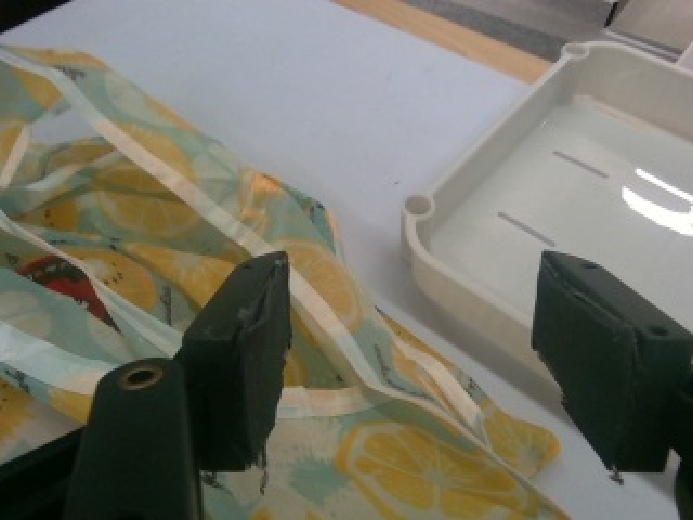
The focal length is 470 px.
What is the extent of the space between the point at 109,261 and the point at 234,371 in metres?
0.133

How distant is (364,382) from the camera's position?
15.5cm

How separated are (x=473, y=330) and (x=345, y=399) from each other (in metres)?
0.091

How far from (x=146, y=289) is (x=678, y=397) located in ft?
0.538

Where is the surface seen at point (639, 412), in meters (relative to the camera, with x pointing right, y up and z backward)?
(0.044, -0.023, -0.068)

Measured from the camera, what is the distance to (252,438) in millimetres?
73

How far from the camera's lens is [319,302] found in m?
0.165

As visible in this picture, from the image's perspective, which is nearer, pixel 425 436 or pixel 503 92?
pixel 425 436

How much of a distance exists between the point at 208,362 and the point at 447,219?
206 mm

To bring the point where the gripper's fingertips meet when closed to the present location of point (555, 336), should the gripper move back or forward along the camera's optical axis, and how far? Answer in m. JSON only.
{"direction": "back", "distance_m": 0.023}

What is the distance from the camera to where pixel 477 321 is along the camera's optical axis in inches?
8.30

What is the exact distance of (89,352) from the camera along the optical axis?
148 mm

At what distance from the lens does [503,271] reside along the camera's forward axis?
0.241m

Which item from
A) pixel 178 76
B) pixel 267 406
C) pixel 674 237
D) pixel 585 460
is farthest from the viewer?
pixel 178 76

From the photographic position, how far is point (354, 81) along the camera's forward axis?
0.337m

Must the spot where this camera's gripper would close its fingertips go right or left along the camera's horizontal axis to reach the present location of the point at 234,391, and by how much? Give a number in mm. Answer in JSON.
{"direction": "left", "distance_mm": 32}

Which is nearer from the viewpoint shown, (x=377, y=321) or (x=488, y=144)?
(x=377, y=321)

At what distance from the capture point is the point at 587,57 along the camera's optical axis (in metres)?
0.282

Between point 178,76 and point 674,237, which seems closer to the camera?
point 674,237

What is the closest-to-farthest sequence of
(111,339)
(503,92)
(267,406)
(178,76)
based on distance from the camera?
(267,406), (111,339), (503,92), (178,76)

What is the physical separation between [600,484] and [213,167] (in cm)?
20.5

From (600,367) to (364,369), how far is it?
0.299 feet

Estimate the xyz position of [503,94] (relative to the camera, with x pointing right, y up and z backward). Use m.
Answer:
(0.109, 0.115, -0.320)

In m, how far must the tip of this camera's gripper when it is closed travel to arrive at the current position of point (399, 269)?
0.138

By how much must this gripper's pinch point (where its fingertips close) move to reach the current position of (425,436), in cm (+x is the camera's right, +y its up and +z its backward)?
(1.1, -5.3, -4.5)

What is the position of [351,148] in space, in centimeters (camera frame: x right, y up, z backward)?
(0.4, 7.1, -30.1)

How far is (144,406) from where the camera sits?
0.062 meters
